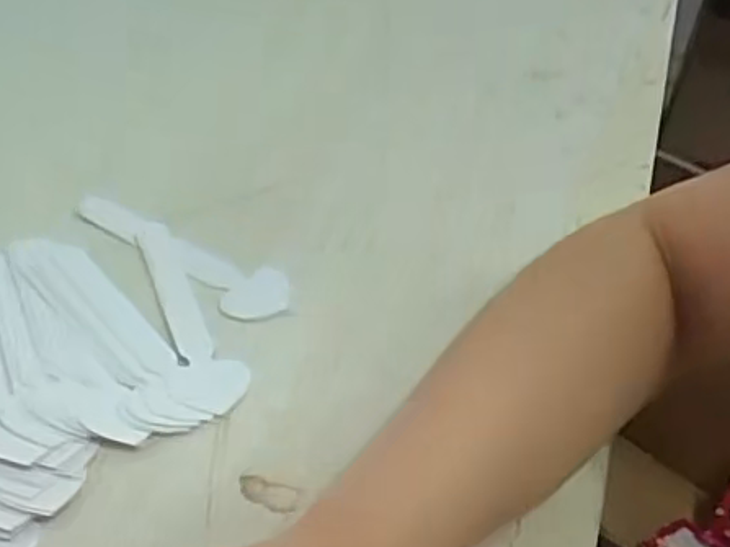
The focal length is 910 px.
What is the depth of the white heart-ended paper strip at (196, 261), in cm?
44.5
